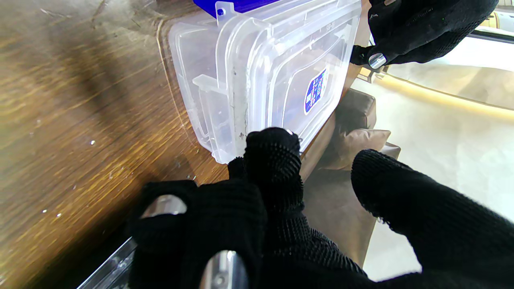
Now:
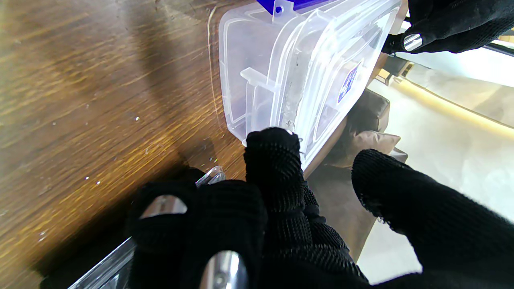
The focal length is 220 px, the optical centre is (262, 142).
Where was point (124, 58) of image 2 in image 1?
[65, 80]
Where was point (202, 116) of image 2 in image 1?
[169, 133]
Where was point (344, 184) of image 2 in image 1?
[341, 186]
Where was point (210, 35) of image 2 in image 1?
[161, 49]
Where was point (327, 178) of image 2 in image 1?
[322, 181]
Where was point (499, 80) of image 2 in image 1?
[478, 63]
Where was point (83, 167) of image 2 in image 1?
[38, 200]
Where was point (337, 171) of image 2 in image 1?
[332, 173]
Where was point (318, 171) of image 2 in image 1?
[313, 176]
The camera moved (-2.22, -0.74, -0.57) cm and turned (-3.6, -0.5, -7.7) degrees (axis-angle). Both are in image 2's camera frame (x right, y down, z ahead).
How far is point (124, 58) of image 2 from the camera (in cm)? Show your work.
Match in image 1: (65, 80)
Lens distortion: small
With the camera's turn undone = (65, 80) rotated by (3.6, 0.5, 7.7) degrees = (75, 39)
Parallax in x = 75 − 124 = -49 px
Pixels from centre = 75 − 262 = -187 px
Depth = (focal length × move right − pixels from centre × move ahead) ÷ parallax = (220 × (-2.22) − (-187) × (-0.57)) ÷ (-49) = (-488.4 − 106.59) ÷ (-49) = -594.99 ÷ (-49) = 12.1 cm
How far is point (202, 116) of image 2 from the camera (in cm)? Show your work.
Match in image 1: (169, 133)
Lens distortion: small
With the camera's turn undone = (169, 133) rotated by (3.6, 0.5, 7.7) degrees = (174, 107)
Parallax in x = 174 − 202 = -28 px
Pixels from centre = 174 − 262 = -88 px
Depth = (focal length × move right − pixels from centre × move ahead) ÷ parallax = (220 × (-2.22) − (-88) × (-0.57)) ÷ (-28) = (-488.4 − 50.16) ÷ (-28) = -538.56 ÷ (-28) = 19.2 cm
